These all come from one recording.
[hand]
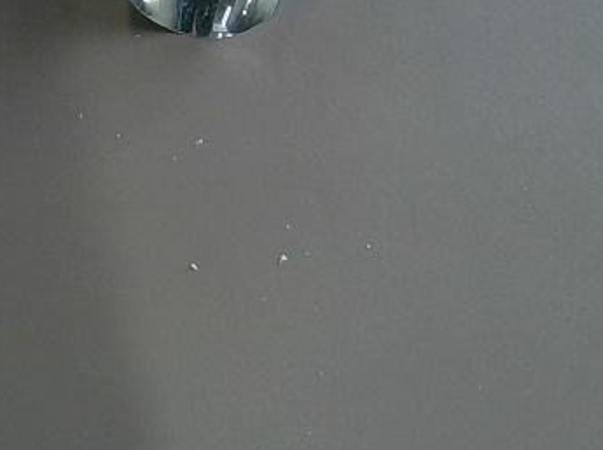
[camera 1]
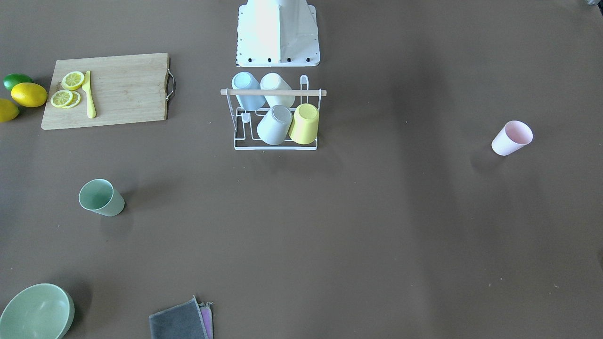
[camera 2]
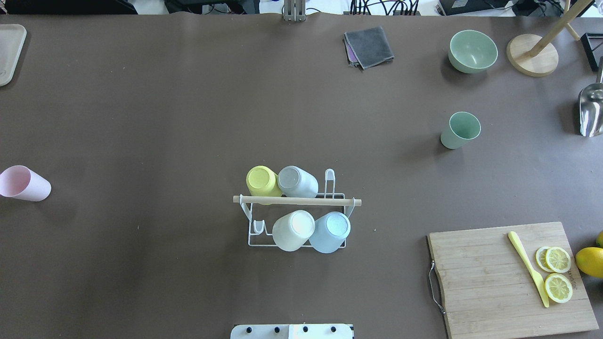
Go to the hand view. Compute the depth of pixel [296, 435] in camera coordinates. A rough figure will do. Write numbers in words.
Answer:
Fourteen inches.
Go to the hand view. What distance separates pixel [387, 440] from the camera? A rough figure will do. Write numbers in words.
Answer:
Fifteen inches.
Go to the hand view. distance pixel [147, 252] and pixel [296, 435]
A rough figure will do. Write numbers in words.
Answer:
Four inches.
